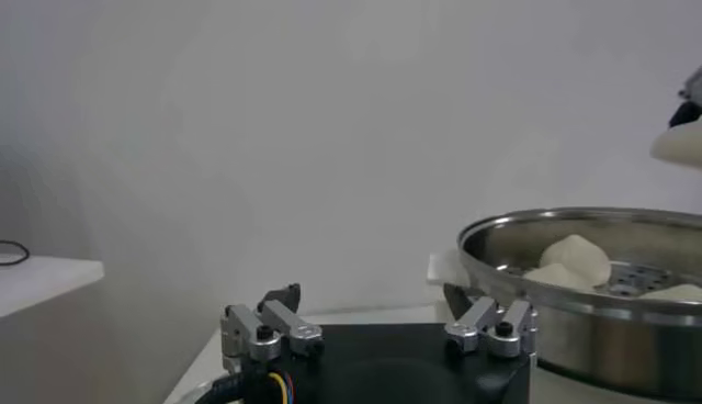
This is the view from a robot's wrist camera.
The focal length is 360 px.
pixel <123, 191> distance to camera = 27.1 inches.
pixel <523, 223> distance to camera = 19.1 inches.
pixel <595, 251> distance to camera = 16.7 inches.
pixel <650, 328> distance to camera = 9.5 inches.
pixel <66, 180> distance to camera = 27.0 inches.
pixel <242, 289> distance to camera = 28.5 inches.
